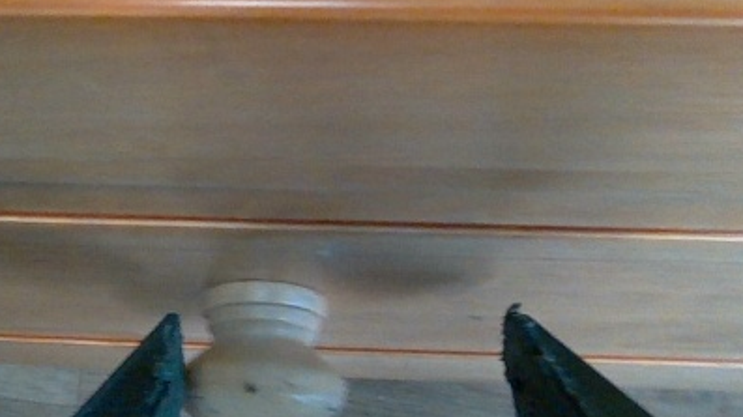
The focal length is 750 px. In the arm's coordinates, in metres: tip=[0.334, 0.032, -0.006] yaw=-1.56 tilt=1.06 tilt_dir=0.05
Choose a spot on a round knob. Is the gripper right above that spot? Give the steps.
Round knob: pixel (264, 358)
Spot straight below the gripper: (333, 334)
Offset right in the picture ≈ -0.009 m
Offset up in the picture ≈ -0.004 m
Picture right, in the arm's axes = (cos(yaw), sin(yaw)) = (cos(-1.56), sin(-1.56)) = (0.011, -1.000)
Picture up, in the arm's axes = (-sin(yaw), cos(yaw)) = (1.000, 0.011)
Move = offset right × picture right + offset up × picture up = -0.009 × (0.011, -1.000) + (-0.004) × (1.000, 0.011) = (-0.004, 0.009) m
Target = tip + move = (0.334, 0.032) + (-0.004, 0.009) = (0.330, 0.041) m
Length of the move = √((-0.004)² + 0.009²) = 0.010 m
Lined up (within 0.02 m)? 0.010 < 0.02, so yes
